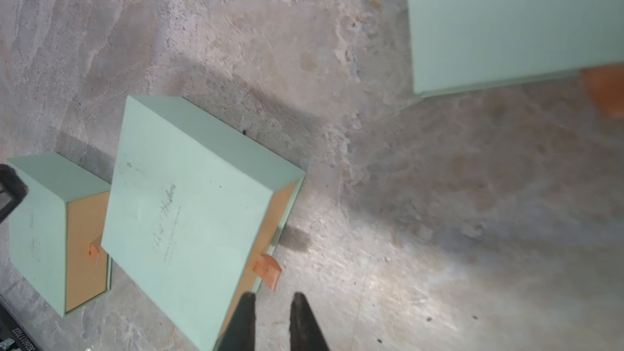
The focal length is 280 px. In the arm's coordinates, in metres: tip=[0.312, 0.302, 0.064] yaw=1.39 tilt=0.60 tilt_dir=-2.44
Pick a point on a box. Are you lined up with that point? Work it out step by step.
Box: pixel (56, 222)
Going straight down, the gripper lands at: (323, 251)
Gap right in the image ≈ -0.182 m
Gap up in the image ≈ -0.005 m (measured parallel to the ground, though from here the point appears above the landing spot)
Image right, in the arm's axes = (cos(yaw), sin(yaw)) = (cos(1.39), sin(1.39)) = (0.180, 0.984)
Image up, in the arm's axes = (-sin(yaw), cos(yaw)) = (-0.984, 0.180)
Move = gap right × image right + gap up × image up = -0.182 × (0.180, 0.984) + (-0.005) × (-0.984, 0.180) = (-0.028, -0.180) m
Target = tip + move = (0.312, 0.302) + (-0.028, -0.180) = (0.284, 0.122) m
Length of the move = √((-0.028)² + (-0.180)²) = 0.182 m
Lined up (within 0.02 m)? 0.182 ≥ 0.02, so no
